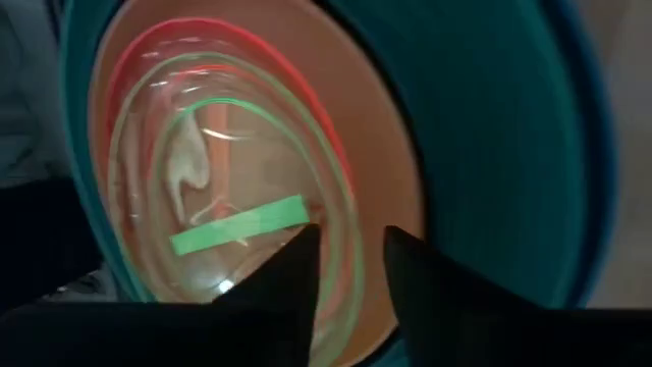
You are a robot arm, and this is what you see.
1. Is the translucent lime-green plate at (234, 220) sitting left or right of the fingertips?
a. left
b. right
a
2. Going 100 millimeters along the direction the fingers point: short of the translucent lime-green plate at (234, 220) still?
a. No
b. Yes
a
